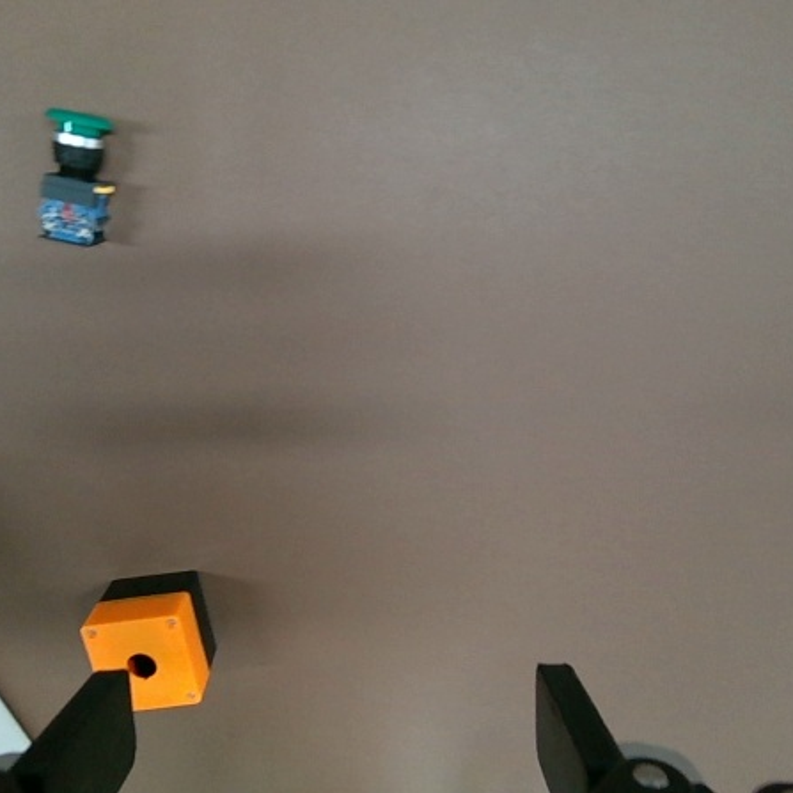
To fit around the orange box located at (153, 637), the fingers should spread 9.2 centimeters.
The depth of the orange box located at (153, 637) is 49.2 centimeters.
